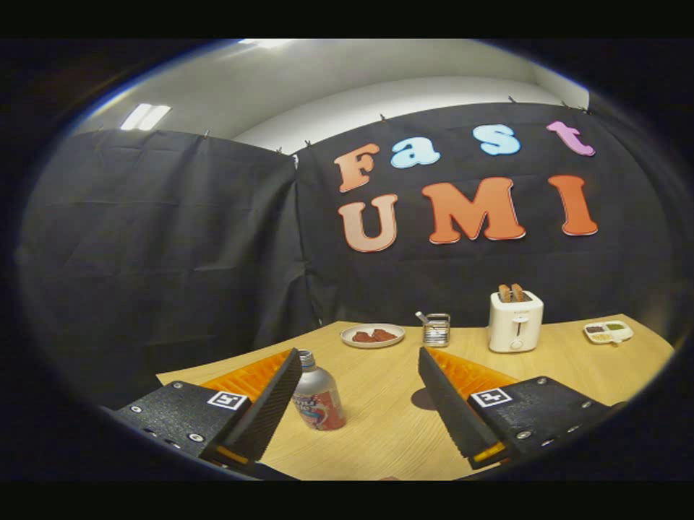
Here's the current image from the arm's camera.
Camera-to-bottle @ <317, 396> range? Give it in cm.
Approx. 24.4cm

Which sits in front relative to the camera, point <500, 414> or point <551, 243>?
Point <500, 414>

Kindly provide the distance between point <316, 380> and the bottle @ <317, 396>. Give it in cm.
Approx. 2.5cm

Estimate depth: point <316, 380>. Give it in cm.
Approx. 24.8cm

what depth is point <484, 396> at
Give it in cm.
Approx. 5.9cm

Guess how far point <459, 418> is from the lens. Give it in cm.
Approx. 5.9cm

